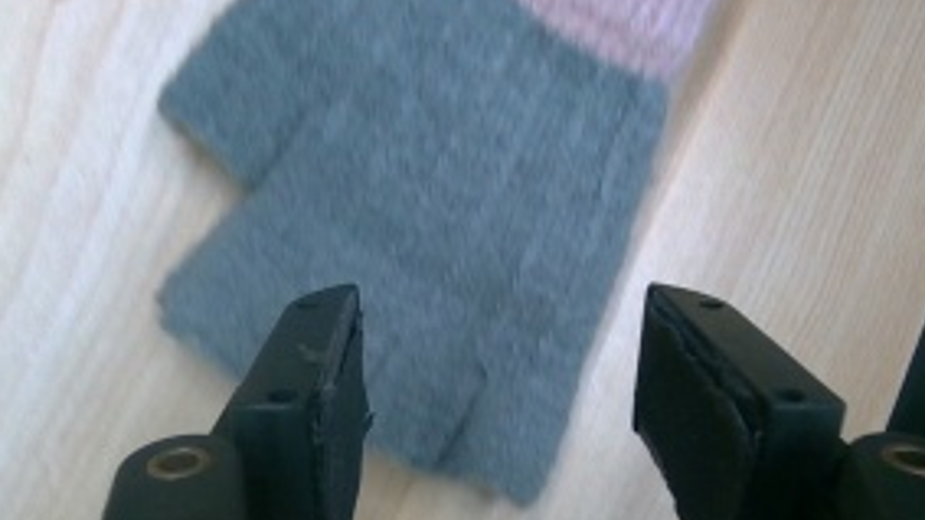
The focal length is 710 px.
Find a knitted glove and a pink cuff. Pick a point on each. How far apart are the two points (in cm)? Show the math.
Knitted glove: pixel (442, 132), depth ≈ 17.2 cm
Pink cuff: pixel (629, 8), depth ≈ 18.3 cm
Difference across the image ≈ 6.0 cm
Depth difference = 18.3 - 17.2 = 1.1 cm
Total distance = √(difference across the image² + depth difference²) = √(6.0² + 1.1²) = 6.1 cm
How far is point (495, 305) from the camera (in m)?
0.17
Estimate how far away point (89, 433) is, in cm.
15.6
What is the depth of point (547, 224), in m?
0.17
